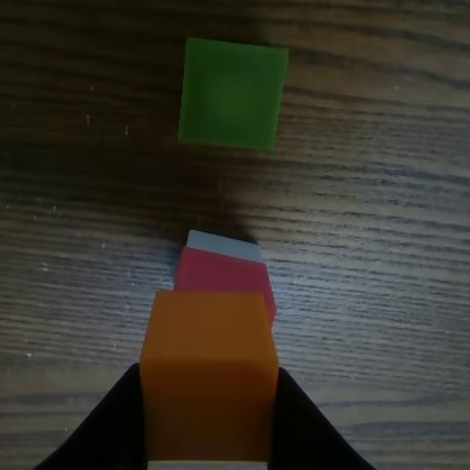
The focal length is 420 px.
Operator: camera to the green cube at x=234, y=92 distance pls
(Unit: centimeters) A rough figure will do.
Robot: 11 cm.
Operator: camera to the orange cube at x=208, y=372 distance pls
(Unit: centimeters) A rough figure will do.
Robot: 8 cm.
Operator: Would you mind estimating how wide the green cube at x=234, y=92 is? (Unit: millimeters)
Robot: 25 mm.
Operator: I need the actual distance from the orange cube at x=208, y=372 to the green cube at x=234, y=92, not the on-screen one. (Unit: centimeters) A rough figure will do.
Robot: 7 cm.
